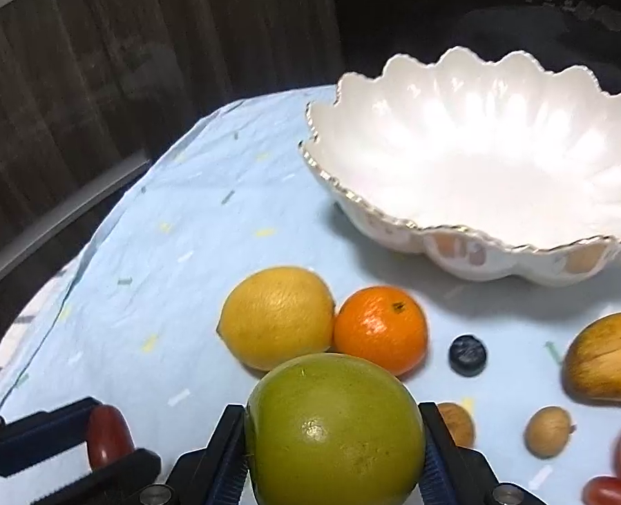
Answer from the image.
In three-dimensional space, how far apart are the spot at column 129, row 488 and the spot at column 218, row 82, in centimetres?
65.9 centimetres
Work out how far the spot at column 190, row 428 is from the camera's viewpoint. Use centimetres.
20.7 centimetres
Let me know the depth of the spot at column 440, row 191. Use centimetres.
30.8 centimetres
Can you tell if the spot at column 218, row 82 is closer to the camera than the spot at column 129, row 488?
no
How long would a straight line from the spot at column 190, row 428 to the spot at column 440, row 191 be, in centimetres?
23.6 centimetres
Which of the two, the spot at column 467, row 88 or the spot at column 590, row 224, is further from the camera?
the spot at column 467, row 88
